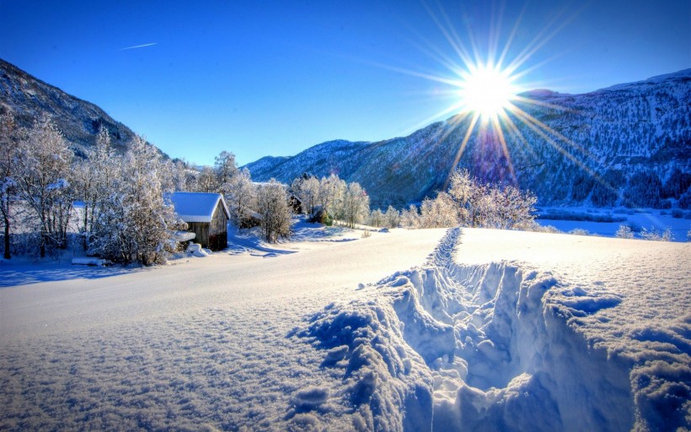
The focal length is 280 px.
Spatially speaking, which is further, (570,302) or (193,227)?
(193,227)

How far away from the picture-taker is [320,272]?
8.09 m

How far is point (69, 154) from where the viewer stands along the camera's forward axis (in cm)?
1759

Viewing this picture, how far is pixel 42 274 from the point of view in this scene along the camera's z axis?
12.7 meters

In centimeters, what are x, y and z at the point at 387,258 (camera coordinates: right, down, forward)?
(151, 154, 999)

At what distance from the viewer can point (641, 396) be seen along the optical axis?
7.00 feet

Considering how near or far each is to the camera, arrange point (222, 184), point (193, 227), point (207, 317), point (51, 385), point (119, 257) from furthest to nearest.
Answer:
1. point (222, 184)
2. point (193, 227)
3. point (119, 257)
4. point (207, 317)
5. point (51, 385)

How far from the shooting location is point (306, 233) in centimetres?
4491

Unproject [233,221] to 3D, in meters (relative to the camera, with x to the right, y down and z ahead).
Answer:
(-16.52, 0.80, 40.59)

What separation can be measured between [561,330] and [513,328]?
1.64 meters

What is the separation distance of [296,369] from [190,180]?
187 feet

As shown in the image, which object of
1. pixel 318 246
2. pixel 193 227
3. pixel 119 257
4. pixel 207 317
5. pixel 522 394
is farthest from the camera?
pixel 318 246

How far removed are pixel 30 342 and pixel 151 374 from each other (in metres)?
2.39

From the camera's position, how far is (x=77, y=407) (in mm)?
2162

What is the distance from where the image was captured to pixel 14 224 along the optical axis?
1596cm

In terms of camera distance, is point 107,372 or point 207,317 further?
point 207,317

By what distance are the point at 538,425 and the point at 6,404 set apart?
4.83 metres

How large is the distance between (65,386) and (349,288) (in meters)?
3.91

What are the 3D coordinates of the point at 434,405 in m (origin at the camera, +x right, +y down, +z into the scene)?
(0.99, 2.11, 3.08)

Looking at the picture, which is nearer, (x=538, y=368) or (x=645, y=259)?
(x=538, y=368)

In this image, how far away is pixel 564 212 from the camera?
79562 mm

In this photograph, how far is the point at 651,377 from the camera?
2195 mm

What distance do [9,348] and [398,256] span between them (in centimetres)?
926
